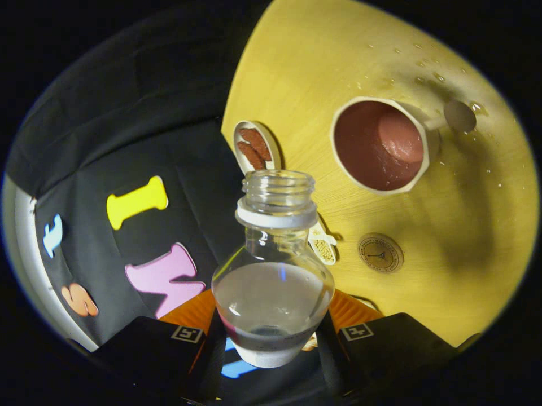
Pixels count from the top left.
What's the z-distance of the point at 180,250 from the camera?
58.5 centimeters, roughly.
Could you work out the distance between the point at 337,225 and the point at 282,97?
Looks like 30.6 centimeters.
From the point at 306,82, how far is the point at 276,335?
approx 34.8 centimeters
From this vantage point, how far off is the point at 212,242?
About 61.8 centimeters from the camera.
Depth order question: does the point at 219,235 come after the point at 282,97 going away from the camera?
yes
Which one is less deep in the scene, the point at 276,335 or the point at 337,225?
The point at 276,335 is closer.
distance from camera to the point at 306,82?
Approximately 23.6 centimeters.
